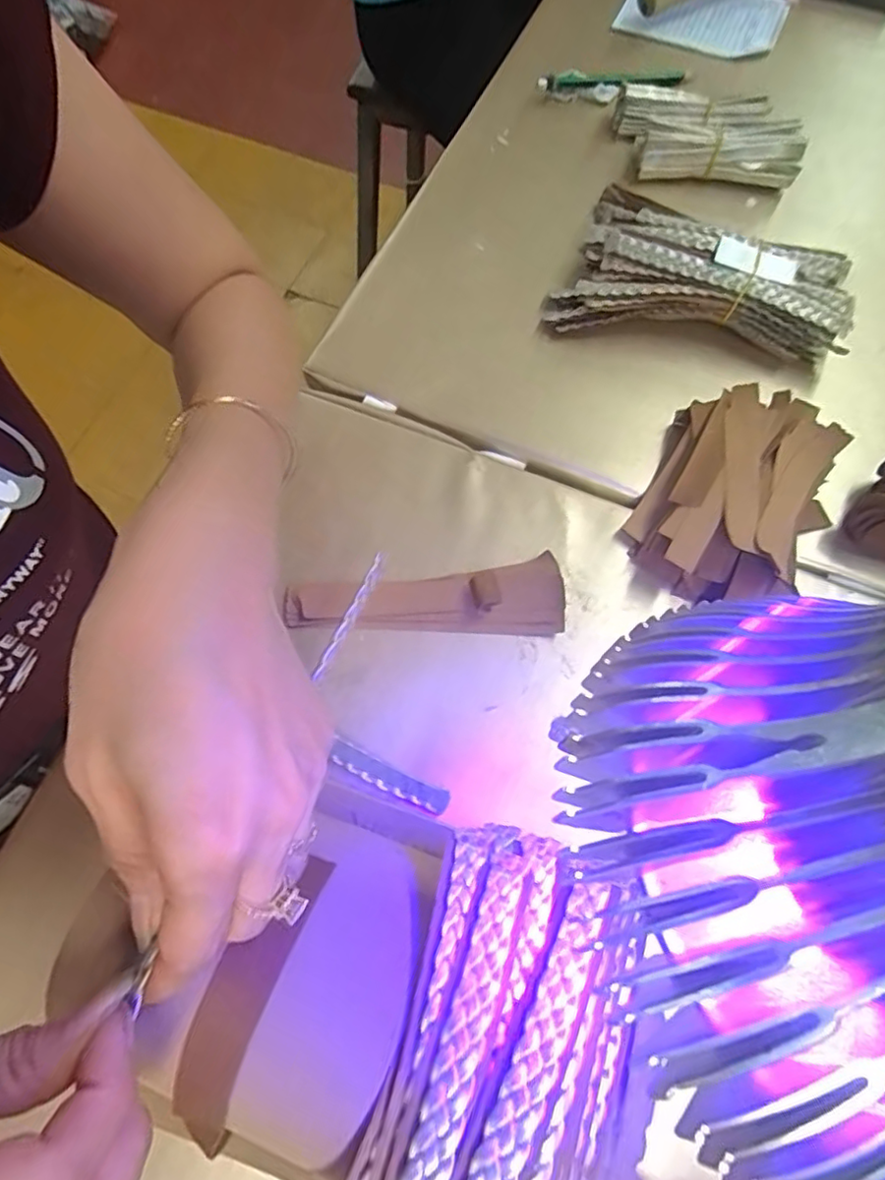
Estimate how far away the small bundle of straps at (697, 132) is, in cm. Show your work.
Opposite edges: (611, 130), (806, 146)
Real span ~ 15.0 cm
Span in pixels = sqrt((806 - 611)**2 + (146 - 130)**2) = 196 px
Focal length ~ 610 px
Depth = focal length * real span / span in pixels = 610 * 15.0 / 196 = 46.7 cm
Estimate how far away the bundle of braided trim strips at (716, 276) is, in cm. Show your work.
Opposite edges: (550, 294), (849, 333)
Real span ~ 20.7 cm
Span in pixels = sqrt((849 - 550)**2 + (333 - 294)**2) = 302 px
Depth = focal length * real span / span in pixels = 610 * 20.7 / 302 = 41.8 cm
